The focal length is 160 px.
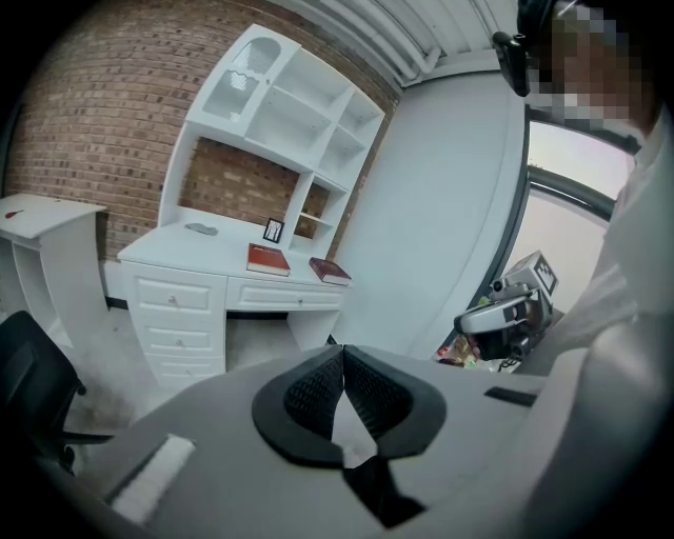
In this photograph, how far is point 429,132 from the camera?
90.3cm

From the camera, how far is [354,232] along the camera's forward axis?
139.4 centimetres

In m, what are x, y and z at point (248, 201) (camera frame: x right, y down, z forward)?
(-0.630, -0.453, 0.946)

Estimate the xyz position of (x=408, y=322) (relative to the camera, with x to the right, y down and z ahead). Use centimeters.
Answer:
(42.0, 34.2, 92.5)

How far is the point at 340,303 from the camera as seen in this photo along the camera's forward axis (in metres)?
0.873

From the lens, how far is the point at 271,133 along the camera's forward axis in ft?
2.514

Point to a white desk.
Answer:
(173, 257)

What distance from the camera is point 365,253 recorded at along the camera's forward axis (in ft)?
4.142

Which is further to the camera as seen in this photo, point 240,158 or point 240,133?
point 240,158

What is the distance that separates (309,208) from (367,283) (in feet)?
2.451

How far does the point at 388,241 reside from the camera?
111.8 centimetres

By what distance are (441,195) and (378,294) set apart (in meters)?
0.784

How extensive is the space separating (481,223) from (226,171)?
1512mm

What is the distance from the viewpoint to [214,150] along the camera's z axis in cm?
68.2

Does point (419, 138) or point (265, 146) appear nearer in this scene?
point (265, 146)

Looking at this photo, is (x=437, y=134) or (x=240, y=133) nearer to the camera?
(x=240, y=133)

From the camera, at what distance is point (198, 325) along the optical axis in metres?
0.479

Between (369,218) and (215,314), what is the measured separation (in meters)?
1.210
